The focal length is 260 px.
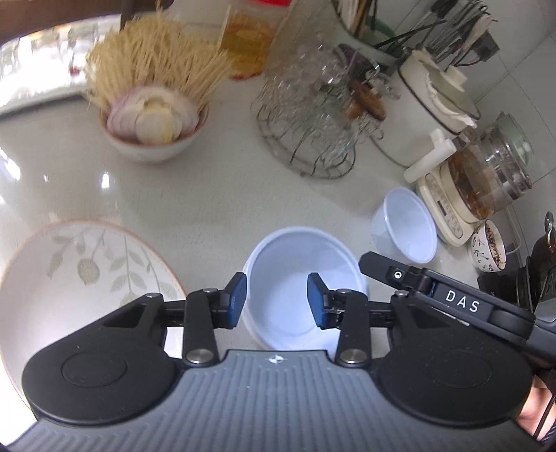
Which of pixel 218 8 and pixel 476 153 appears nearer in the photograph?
pixel 218 8

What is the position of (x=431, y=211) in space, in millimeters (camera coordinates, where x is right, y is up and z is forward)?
(277, 13, 414)

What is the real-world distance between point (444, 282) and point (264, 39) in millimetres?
411

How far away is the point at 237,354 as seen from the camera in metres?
0.061

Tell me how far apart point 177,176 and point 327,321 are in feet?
0.789

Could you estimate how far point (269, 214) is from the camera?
308 mm

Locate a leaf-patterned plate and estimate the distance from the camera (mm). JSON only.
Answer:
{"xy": [80, 274], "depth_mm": 174}

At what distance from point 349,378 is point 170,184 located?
0.271 m

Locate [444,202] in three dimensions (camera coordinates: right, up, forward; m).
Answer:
(0.323, 0.031, 0.432)

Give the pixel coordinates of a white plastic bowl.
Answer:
[298, 274]

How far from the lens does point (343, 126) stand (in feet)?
0.942

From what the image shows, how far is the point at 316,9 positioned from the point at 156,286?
1.605 feet

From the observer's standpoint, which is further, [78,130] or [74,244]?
[78,130]

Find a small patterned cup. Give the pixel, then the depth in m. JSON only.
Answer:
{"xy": [488, 250], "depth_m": 0.405}

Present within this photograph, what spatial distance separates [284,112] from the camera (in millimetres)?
291

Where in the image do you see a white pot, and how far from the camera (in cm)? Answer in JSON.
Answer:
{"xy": [427, 104], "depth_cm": 34.8}

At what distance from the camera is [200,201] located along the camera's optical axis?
0.280 m

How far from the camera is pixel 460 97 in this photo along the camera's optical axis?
332mm

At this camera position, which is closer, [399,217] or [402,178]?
[399,217]

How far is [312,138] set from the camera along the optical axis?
0.298 meters

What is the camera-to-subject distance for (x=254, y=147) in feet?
1.117
